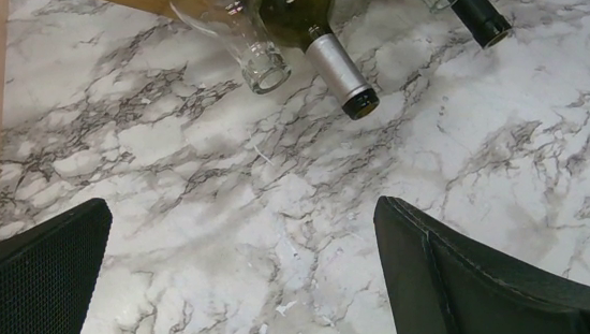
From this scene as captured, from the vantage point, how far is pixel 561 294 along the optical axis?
77 mm

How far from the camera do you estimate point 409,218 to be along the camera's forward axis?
4.86 inches

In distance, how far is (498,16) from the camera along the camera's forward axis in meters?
0.41

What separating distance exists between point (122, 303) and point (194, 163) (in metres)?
0.13

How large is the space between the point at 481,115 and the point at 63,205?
1.324ft

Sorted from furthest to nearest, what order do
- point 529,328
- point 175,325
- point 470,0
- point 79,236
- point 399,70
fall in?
1. point 399,70
2. point 470,0
3. point 175,325
4. point 79,236
5. point 529,328

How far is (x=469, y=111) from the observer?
479mm

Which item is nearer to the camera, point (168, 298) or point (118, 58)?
point (168, 298)

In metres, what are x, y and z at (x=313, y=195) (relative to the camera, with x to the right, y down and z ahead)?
(0.016, 0.026, 0.419)

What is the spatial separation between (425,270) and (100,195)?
33.9cm

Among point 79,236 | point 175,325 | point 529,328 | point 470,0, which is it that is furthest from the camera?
point 470,0

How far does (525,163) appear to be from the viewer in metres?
0.47

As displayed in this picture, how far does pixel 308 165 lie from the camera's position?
1.407 feet

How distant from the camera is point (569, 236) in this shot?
0.45 meters

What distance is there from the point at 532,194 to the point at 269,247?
257mm

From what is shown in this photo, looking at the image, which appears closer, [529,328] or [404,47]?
[529,328]

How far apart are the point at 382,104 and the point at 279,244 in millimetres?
175

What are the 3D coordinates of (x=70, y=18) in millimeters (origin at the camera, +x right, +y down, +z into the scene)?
(-225, -148, 444)

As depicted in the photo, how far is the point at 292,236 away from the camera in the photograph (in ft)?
1.32

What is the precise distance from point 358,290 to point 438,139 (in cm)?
16.9

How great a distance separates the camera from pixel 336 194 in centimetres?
42.4

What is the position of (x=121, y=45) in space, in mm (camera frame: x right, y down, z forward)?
(-171, -119, 442)

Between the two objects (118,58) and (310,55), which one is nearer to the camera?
(310,55)
